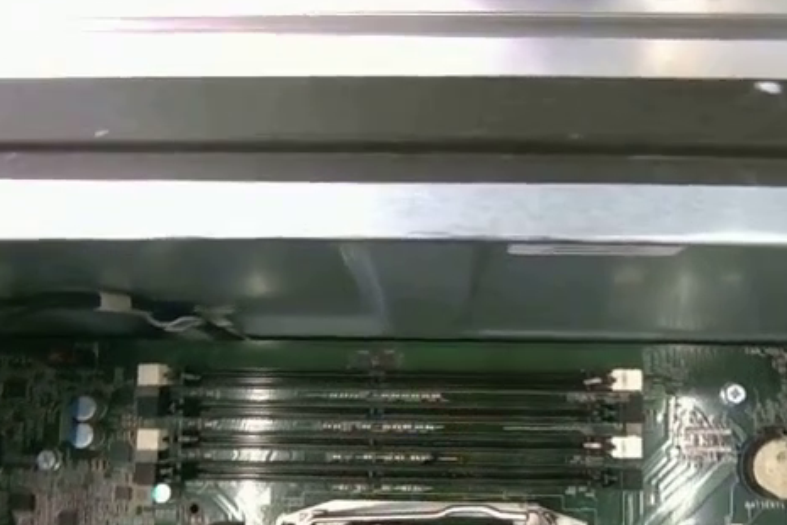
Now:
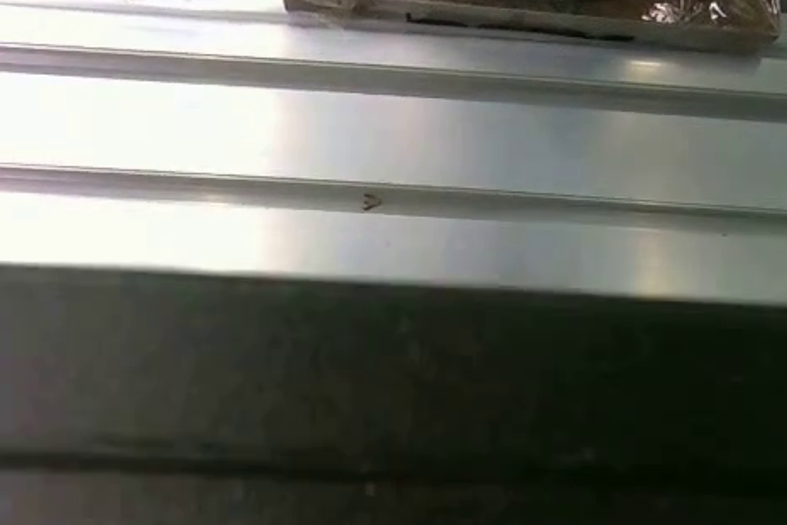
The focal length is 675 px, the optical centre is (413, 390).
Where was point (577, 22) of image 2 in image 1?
out of view
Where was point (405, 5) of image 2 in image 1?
out of view
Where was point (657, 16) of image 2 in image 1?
out of view
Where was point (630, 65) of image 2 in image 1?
out of view
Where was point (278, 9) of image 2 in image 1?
out of view
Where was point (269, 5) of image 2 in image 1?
out of view
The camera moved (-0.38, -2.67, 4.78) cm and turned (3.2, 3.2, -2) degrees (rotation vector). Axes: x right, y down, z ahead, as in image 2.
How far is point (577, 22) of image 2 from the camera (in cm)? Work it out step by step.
Same point in image 1: out of view, so can't triangulate
Depth: about 21.0 cm
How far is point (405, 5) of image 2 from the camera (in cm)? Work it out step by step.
Same point in image 1: out of view, so can't triangulate
Depth: about 21.0 cm
